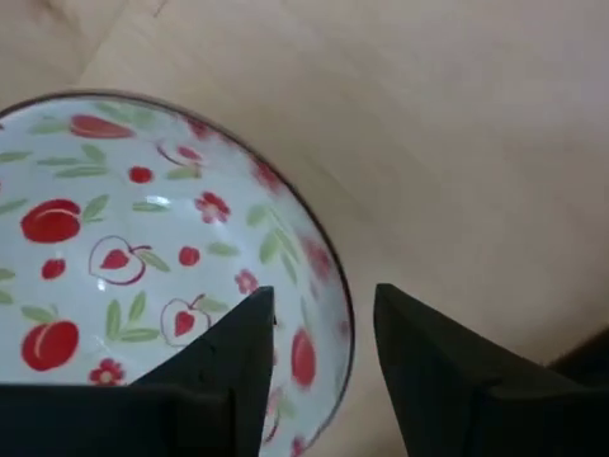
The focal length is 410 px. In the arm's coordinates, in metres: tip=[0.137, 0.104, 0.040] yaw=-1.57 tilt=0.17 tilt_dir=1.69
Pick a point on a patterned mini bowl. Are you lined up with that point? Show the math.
Patterned mini bowl: pixel (114, 220)
Going straight down, the gripper lands at: (330, 232)
Gap right in the picture ≈ -0.084 m
Gap up in the picture ≈ 0.003 m
Picture right, in the arm's axes = (cos(yaw), sin(yaw)) = (cos(-1.57), sin(-1.57)) = (0.001, -1.000)
Picture up, in the arm's axes = (-sin(yaw), cos(yaw)) = (1.000, 0.001)
Move = gap right × picture right + gap up × picture up = -0.084 × (0.001, -1.000) + 0.003 × (1.000, 0.001) = (0.003, 0.084) m
Goal = tip + move = (0.137, 0.104) + (0.003, 0.084) = (0.140, 0.188) m
Distance to move = √(0.003² + 0.084²) = 0.084 m
Lined up (within 0.02 m)? 0.084 ≥ 0.02, so no
